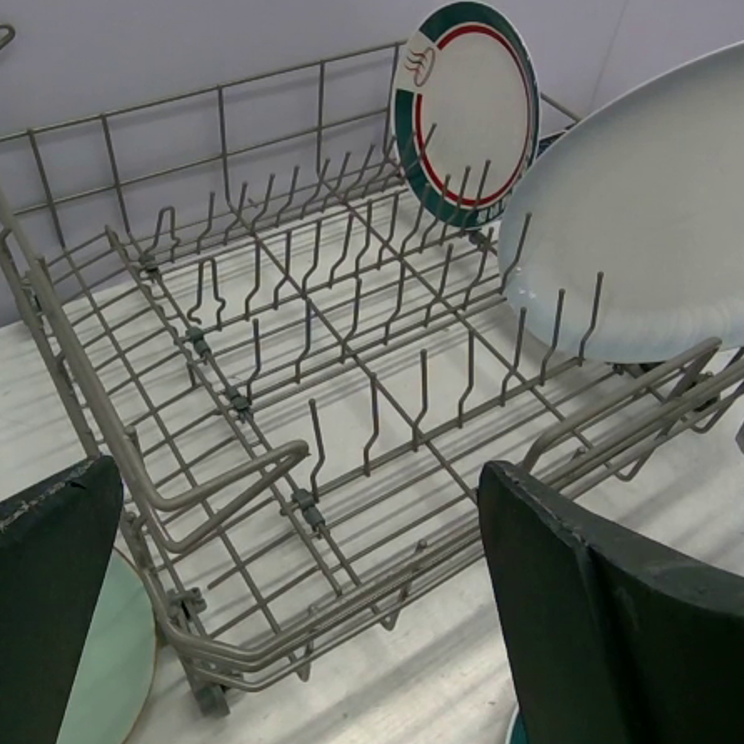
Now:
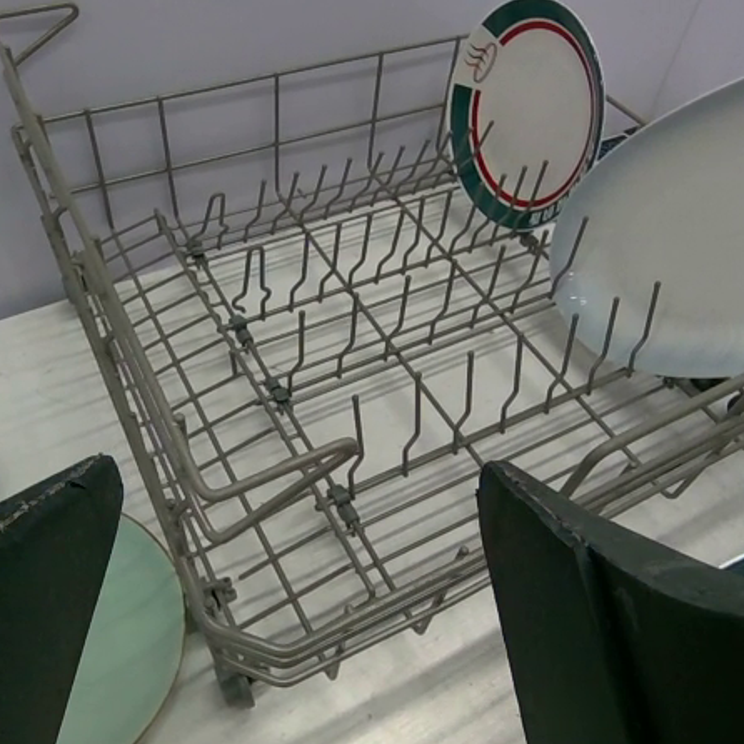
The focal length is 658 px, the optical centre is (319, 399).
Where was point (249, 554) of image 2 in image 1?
[217, 564]
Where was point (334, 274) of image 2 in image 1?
[288, 281]
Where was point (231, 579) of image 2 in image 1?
[199, 590]
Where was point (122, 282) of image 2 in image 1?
[76, 301]
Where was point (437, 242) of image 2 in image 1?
[388, 244]
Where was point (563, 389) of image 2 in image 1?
[517, 381]
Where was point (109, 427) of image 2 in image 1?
[70, 446]
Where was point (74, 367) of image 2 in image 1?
[32, 388]
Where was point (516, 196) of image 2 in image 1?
[462, 195]
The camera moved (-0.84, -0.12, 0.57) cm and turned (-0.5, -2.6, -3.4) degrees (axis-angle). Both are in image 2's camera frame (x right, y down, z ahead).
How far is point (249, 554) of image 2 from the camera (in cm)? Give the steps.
Same point in image 1: (217, 564)
Lens distortion: small
Without the rotation = (217, 564) rotated by (0.5, 2.6, 3.4) degrees = (238, 551)
Disparity in x = 238 - 249 = -11 px
Pixels from centre = 238 - 319 = -81 px
Depth = (focal length * move right - pixels from centre * move ahead) / disparity = (658 * (-0.84) - (-81) * 0.57) / (-11) = (-552.72 - (-46.17)) / (-11) = -506.55 / (-11) = 46.1 cm
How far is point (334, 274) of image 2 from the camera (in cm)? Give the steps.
Same point in image 1: (288, 281)
Lens distortion: small
Without the rotation = (288, 281) rotated by (0.5, 2.6, 3.4) degrees = (325, 274)
Disparity in x = 325 - 334 = -9 px, too small to triangulate
Depth: about 64.1 cm
